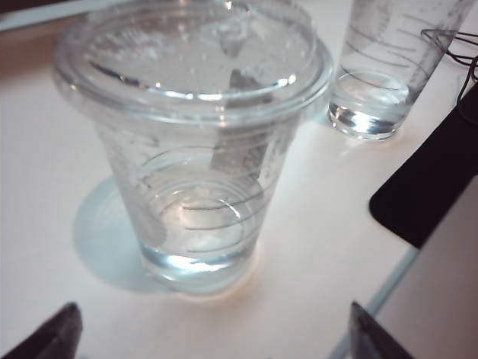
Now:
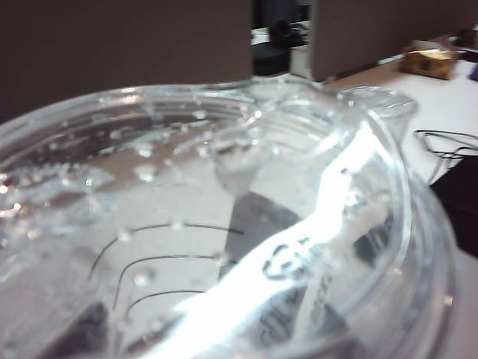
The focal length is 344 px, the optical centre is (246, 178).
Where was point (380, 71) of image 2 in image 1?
out of view
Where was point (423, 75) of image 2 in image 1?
out of view
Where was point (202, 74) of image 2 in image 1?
out of view
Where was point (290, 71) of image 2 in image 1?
out of view
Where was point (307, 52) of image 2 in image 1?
out of view
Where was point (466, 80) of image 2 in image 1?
out of view
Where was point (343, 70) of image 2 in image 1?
out of view
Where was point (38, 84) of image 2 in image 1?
out of view
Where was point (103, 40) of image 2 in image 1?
out of view
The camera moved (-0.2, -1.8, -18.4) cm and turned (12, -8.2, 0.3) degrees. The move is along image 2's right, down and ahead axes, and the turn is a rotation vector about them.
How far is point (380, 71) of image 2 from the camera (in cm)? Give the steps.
Match in image 1: out of view, so can't triangulate
Estimated depth ≈ 103.1 cm
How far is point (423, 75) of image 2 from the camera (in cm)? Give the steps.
Match in image 1: out of view, so can't triangulate
Estimated depth ≈ 99.1 cm
